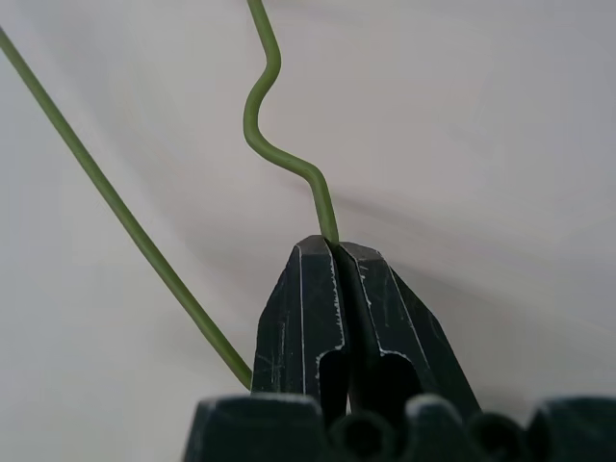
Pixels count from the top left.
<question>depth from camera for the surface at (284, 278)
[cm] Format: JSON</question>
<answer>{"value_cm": 7.6}</answer>
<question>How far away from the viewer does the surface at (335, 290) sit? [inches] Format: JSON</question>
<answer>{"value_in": 2.7}</answer>
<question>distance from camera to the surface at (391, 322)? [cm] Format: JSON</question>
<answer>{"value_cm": 6.3}</answer>
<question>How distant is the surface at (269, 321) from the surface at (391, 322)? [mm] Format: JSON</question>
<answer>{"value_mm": 21}</answer>
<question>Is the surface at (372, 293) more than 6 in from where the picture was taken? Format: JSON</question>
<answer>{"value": false}</answer>
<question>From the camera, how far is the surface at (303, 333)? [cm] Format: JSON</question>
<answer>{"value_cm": 6.1}</answer>
